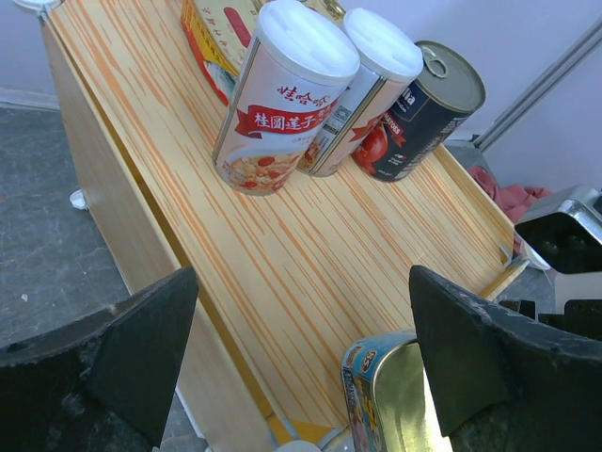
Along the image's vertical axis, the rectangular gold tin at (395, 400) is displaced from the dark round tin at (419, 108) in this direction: down.
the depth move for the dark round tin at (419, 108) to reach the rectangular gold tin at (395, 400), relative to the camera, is closer
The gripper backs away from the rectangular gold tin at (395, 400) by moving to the left.
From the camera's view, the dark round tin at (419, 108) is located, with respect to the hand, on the right.
